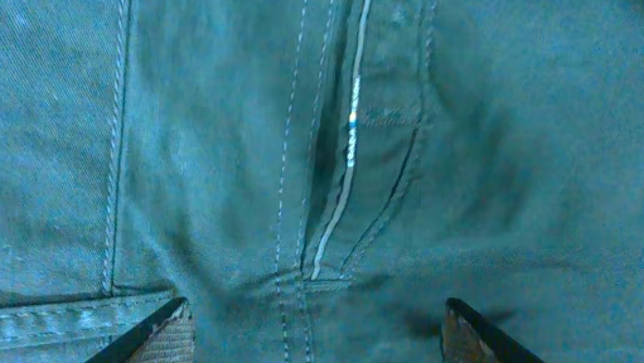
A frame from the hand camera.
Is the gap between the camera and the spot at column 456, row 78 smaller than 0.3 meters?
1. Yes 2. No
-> 1.
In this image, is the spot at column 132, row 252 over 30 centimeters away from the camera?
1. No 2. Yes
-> 1.
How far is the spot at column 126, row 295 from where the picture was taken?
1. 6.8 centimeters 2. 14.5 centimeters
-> 2.
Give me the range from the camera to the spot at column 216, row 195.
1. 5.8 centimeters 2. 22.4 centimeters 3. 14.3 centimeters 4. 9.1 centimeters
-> 3.
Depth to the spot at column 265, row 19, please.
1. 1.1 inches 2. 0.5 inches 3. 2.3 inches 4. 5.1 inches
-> 4.
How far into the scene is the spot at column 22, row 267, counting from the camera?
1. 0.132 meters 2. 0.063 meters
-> 1.
